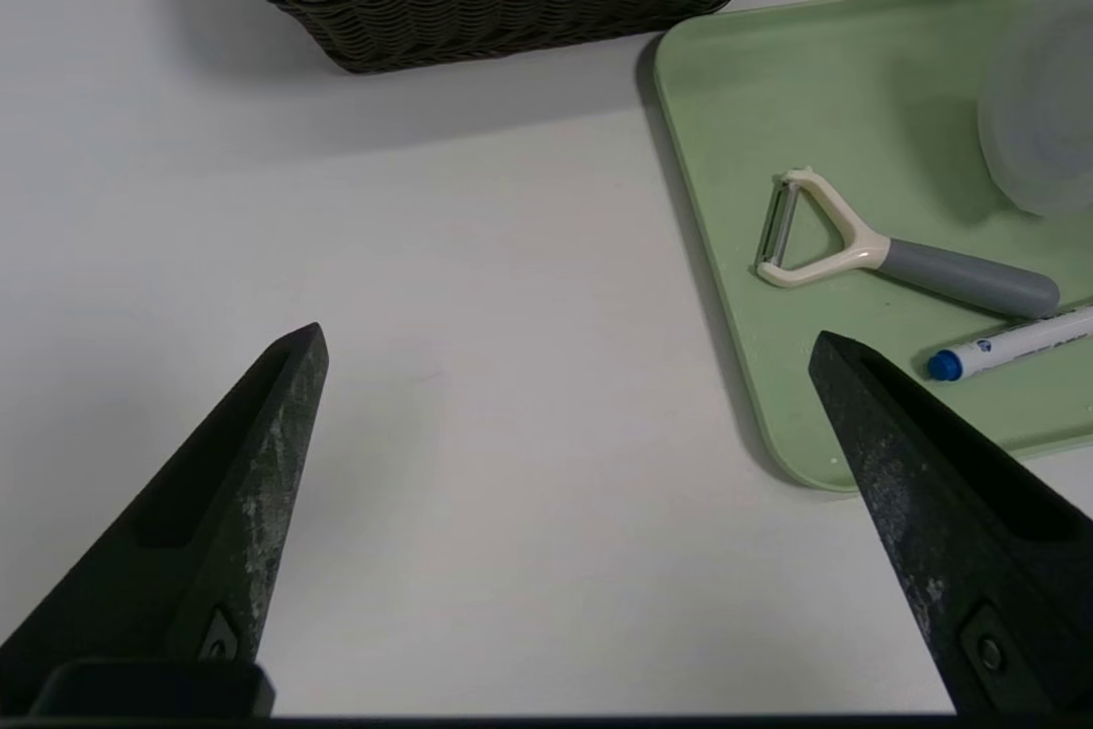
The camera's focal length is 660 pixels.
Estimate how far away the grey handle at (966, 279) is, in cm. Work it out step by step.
Real size ≈ 8.2 cm
Opposite edges: (885, 258), (1058, 303)
Apparent size = √((1058 − 885)² + (303 − 258)²) = 179 px
Distance = focal length × real size / apparent size = 660 × 8.2 / 179 = 30.2 cm
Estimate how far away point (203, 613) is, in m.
0.073
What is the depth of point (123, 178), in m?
0.343
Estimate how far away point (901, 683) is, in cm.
28.3
